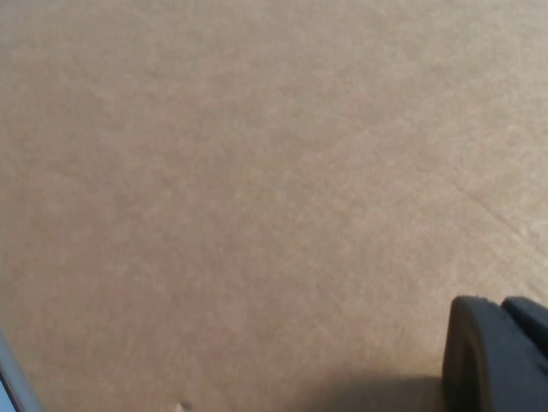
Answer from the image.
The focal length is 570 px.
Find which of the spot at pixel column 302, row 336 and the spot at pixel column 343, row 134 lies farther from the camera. spot at pixel column 343, row 134
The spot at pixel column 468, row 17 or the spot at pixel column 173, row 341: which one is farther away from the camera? spot at pixel column 468, row 17
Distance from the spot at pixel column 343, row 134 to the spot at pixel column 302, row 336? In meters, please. 0.082
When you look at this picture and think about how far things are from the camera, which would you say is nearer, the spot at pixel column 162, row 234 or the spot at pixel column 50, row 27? spot at pixel column 162, row 234
